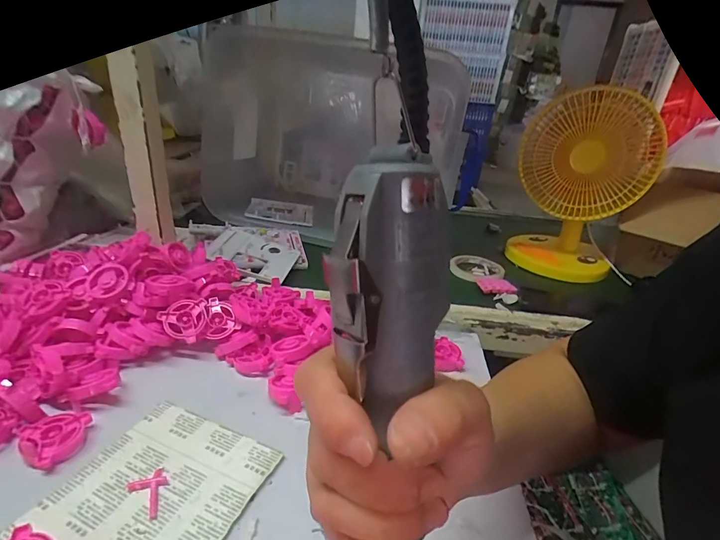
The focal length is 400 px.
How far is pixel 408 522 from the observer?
0.152 meters

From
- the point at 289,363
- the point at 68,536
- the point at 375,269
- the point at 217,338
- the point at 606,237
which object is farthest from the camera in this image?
the point at 606,237

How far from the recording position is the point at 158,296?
1.576 ft

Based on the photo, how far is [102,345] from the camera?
45.0cm

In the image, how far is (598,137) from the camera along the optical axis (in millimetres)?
667

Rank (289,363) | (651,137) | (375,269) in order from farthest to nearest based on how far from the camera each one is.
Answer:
(651,137)
(289,363)
(375,269)

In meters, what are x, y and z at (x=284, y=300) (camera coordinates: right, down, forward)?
(-0.105, 0.042, 0.557)

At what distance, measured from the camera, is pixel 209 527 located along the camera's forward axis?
1.013ft

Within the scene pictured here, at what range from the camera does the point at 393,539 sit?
15.2 cm

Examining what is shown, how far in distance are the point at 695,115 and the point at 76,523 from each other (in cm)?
245.7

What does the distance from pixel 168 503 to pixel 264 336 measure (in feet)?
0.700

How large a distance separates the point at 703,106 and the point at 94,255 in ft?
7.849

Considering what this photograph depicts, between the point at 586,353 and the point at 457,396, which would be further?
the point at 586,353

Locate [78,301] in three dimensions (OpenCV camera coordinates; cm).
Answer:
(-33.6, 3.7, 47.9)

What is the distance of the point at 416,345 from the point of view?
155 millimetres

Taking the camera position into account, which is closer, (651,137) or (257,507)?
(257,507)

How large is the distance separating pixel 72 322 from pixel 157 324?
89mm

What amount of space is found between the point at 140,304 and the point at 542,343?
0.538 meters

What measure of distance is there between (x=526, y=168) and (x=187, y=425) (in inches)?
25.35

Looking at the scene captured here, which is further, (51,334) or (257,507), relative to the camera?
(51,334)

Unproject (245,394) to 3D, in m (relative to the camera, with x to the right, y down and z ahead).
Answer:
(-0.126, 0.137, 0.444)

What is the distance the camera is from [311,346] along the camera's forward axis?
464 millimetres

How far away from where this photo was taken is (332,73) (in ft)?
3.146
